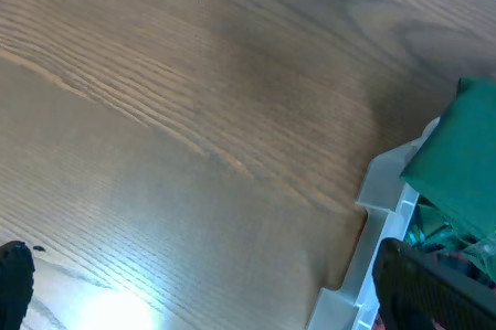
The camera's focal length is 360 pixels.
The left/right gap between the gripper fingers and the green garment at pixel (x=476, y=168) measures 0.226 m to the right.
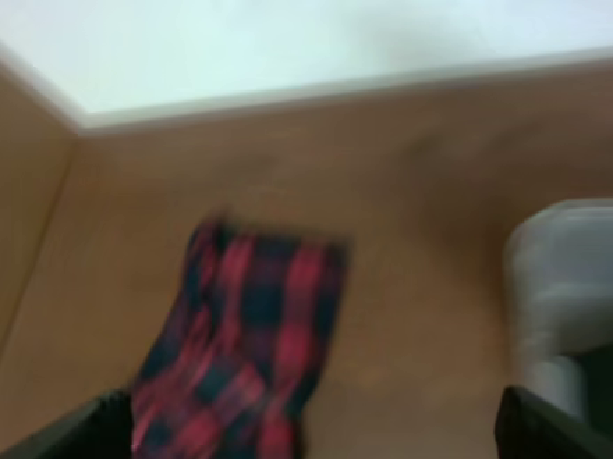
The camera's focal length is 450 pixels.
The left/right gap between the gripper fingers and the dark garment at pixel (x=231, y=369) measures 0.073 m to the left.
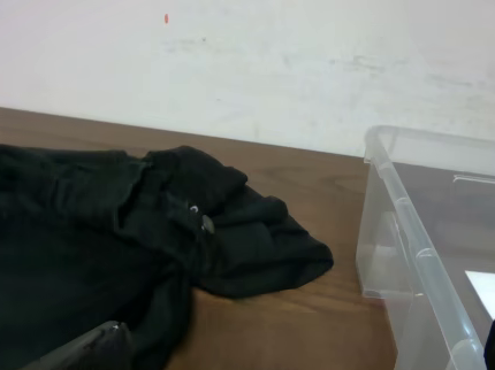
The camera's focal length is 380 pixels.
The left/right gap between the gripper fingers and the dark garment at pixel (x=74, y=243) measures 0.166 m to the left.
